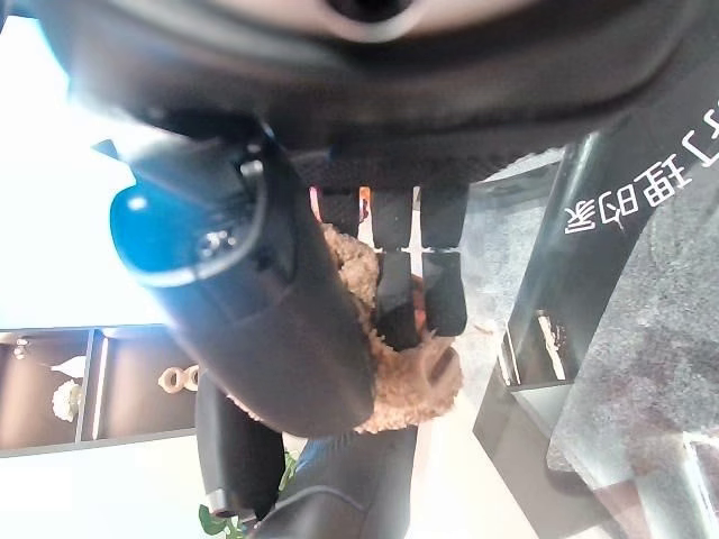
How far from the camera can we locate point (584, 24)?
0.043 meters

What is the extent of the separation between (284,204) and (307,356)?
34 mm

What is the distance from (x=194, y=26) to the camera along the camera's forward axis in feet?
0.136

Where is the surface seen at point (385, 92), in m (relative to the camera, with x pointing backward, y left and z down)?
(-0.050, -0.004, -0.028)

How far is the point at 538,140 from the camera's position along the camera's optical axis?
6.1 centimetres

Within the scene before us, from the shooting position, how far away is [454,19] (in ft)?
0.142

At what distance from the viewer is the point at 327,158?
0.066m

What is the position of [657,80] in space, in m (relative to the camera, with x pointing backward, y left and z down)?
(-0.052, -0.047, -0.031)

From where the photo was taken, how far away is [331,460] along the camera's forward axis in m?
0.145

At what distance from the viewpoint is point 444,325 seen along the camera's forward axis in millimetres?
114

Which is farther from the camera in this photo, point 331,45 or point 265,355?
point 265,355

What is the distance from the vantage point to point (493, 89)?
0.051 metres

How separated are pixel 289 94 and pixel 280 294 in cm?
3.3

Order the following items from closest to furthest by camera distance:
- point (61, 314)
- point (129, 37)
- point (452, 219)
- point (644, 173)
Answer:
point (129, 37), point (452, 219), point (644, 173), point (61, 314)

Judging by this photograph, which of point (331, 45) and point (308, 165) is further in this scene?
point (308, 165)

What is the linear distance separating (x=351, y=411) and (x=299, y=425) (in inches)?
0.57

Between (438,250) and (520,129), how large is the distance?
6.2cm

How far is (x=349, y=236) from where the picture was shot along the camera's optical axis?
0.126 meters

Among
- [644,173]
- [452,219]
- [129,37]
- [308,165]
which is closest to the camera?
[129,37]

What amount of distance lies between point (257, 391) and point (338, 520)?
9.4 centimetres

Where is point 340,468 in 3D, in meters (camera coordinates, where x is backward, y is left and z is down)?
(-0.143, 0.007, 0.079)

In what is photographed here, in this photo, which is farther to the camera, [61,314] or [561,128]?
[61,314]

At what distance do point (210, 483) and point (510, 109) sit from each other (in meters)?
0.191
